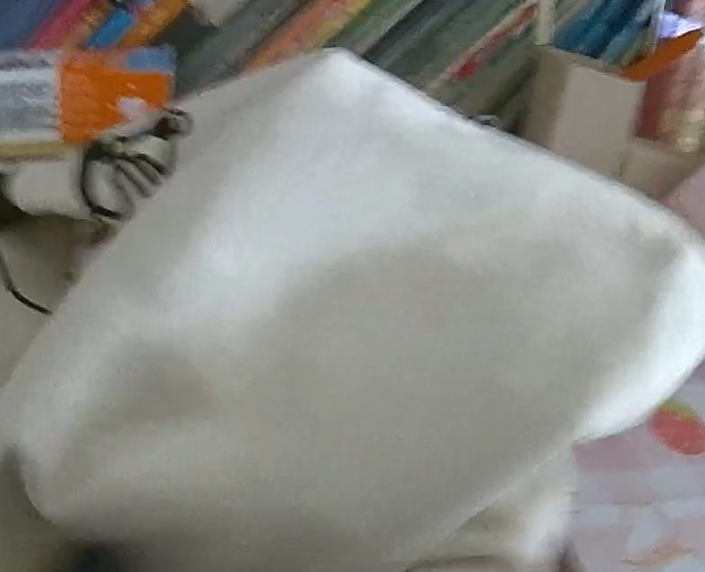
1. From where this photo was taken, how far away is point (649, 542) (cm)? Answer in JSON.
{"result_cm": 21}
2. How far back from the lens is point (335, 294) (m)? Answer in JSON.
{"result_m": 0.12}
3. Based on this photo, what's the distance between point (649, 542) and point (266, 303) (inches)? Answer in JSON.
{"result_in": 7}
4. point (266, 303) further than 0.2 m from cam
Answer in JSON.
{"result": false}
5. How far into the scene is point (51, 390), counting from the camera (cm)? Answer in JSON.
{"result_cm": 10}
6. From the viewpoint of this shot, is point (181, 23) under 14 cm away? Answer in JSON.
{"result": false}
